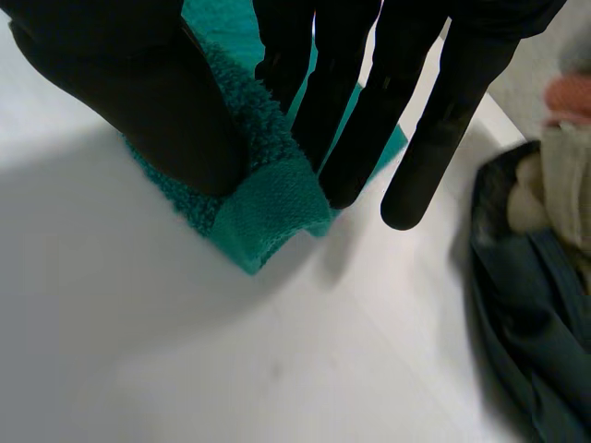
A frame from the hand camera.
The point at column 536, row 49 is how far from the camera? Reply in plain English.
In this image, the depth of the point at column 536, row 49 is roughly 0.516 m.
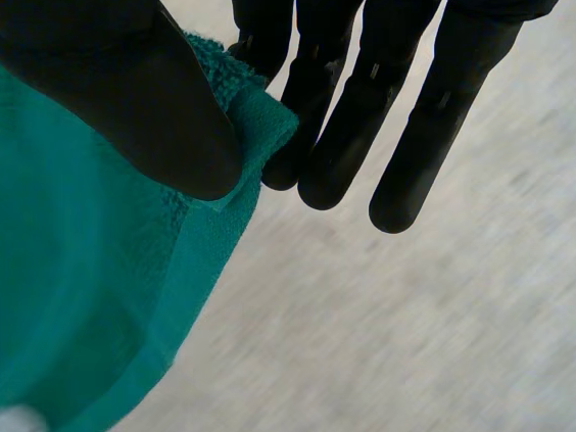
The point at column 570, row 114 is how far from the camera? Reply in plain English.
In this image, the depth of the point at column 570, row 114 is roughly 0.678 m.
